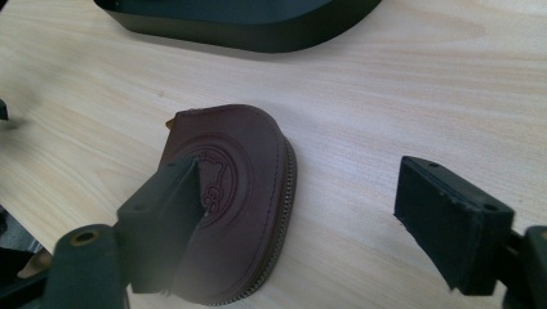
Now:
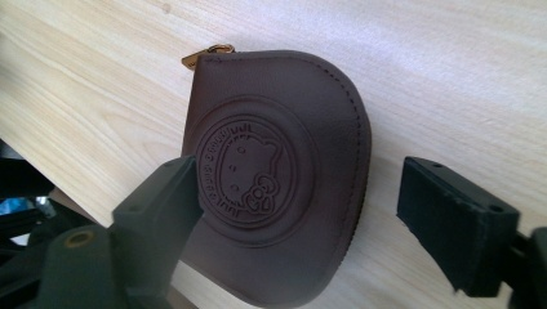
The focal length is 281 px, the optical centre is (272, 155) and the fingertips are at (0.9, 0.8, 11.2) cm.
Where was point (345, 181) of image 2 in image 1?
[269, 182]
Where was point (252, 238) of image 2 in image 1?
[201, 235]
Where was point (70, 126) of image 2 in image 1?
[66, 183]
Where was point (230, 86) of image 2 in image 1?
[195, 129]
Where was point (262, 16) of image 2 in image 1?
[225, 94]
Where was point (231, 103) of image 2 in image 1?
[194, 139]
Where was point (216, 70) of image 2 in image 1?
[186, 120]
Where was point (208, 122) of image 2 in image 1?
[176, 154]
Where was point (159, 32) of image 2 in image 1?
[153, 109]
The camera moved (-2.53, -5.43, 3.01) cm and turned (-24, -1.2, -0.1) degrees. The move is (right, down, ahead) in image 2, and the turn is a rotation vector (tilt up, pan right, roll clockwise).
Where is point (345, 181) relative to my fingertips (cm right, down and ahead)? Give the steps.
In image 1: (269, 182)
Lens distortion: small
With the camera's turn undone = (269, 182) rotated by (24, 1.2, 0.1) degrees = (275, 61)
Shift in y = 61 - 181 = -120 px
Pixels from centre = 61 - 155 = -94 px
Depth = (focal length * move down - pixels from centre * move ahead) / shift = (281 * (-5.43) - (-94) * 3.01) / (-120) = (-1525.83 - (-282.94)) / (-120) = -1242.89 / (-120) = 10.4 cm
Right of the camera = (x - centre x) * depth / focal length = (345 - 272) * 10.4 / 281 = 2.7 cm
Down from the camera = (y - centre y) * depth / focal length = (181 - 155) * 10.4 / 281 = 1.0 cm
Offset = (right, down, depth) - fingertips = (2.7, 1.0, 10.4) - (0.9, 0.8, 11.2) = (1.8, 0.2, -0.8) cm
Would closing now pinch that exact spot? yes
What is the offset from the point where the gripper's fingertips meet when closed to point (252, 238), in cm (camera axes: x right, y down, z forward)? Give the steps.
In image 1: (201, 235)
Lens distortion: small
With the camera's turn undone = (201, 235) rotated by (24, 1.2, 0.1) degrees = (209, 115)
Shift in y = 115 - 238 = -123 px
Pixels from centre = 115 - 155 = -40 px
Depth = (focal length * move down - pixels from centre * move ahead) / shift = (281 * (-5.43) - (-40) * 3.01) / (-123) = (-1525.83 - (-120.4)) / (-123) = -1405.43 / (-123) = 11.4 cm
Right of the camera = (x - centre x) * depth / focal length = (252 - 272) * 11.4 / 281 = -0.8 cm
Down from the camera = (y - centre y) * depth / focal length = (238 - 155) * 11.4 / 281 = 3.4 cm
Offset = (right, down, depth) - fingertips = (-0.8, 3.4, 11.4) - (0.9, 0.8, 11.2) = (-1.7, 2.6, 0.2) cm
Would closing now pinch that exact spot? no
